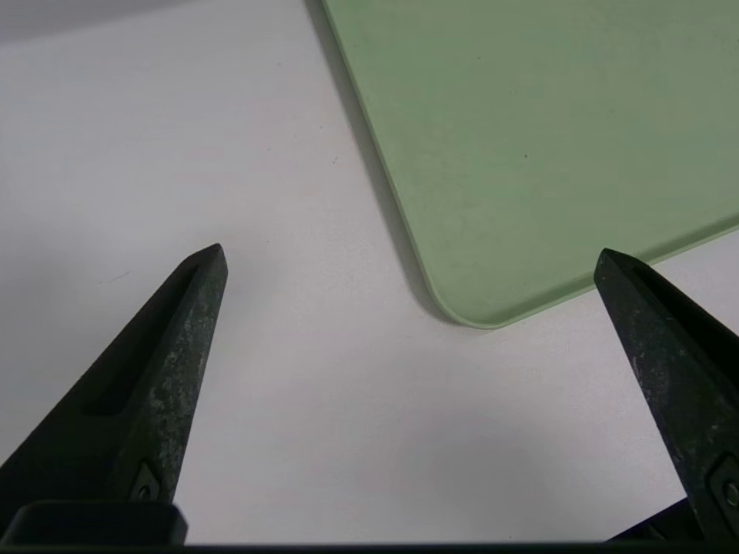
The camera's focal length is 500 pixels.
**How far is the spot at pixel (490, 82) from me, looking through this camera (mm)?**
I'd estimate 295 mm.

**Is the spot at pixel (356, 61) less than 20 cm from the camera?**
no

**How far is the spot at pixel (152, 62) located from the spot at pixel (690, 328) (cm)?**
Roughly 27.2 cm in a straight line.

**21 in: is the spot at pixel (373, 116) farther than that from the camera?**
no

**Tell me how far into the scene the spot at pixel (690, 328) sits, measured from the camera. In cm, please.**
It's 9.6 cm away.

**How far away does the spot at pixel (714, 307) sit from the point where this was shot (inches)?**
Roughly 12.3 in from the viewpoint.

